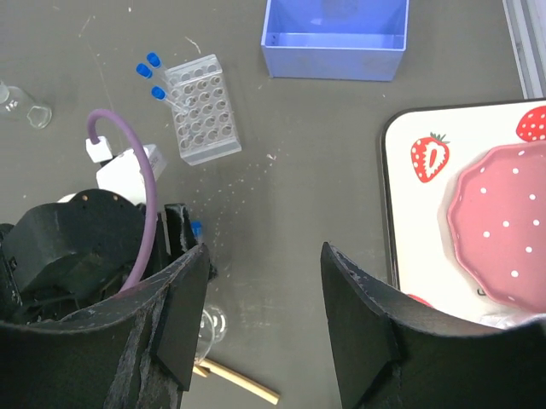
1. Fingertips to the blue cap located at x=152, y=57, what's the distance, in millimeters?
354 millimeters
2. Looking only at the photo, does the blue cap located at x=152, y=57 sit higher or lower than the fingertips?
Higher
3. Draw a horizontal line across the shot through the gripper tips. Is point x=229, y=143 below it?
No
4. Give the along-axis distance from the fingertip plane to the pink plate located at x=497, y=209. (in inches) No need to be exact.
6 inches
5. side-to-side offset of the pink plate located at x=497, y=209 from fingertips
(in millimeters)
Right by 266 millimeters
